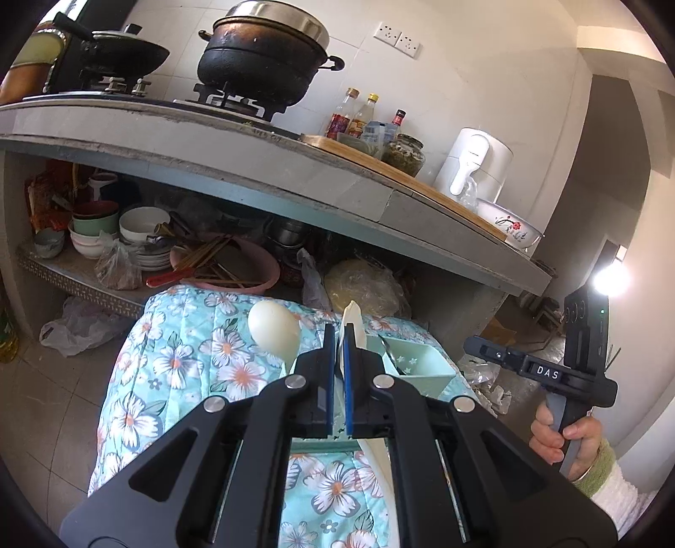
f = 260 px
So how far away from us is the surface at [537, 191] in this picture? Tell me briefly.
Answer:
The estimated depth of the surface at [537, 191] from the camera is 111.2cm.
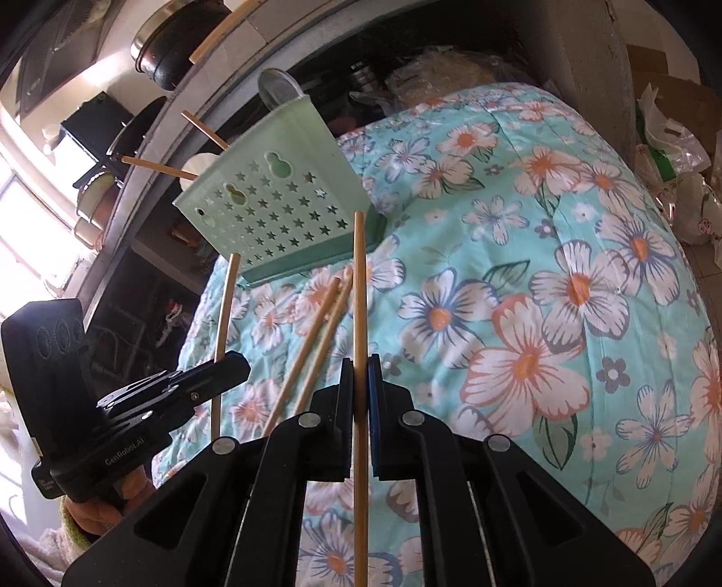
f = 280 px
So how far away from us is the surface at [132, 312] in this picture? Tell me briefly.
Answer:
The estimated depth of the surface at [132, 312] from the camera is 116.1cm.
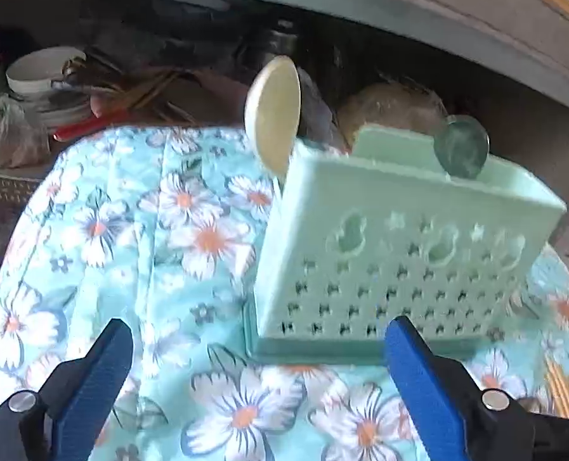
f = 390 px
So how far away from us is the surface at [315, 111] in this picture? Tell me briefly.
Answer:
The estimated depth of the surface at [315, 111] from the camera is 64.0cm.
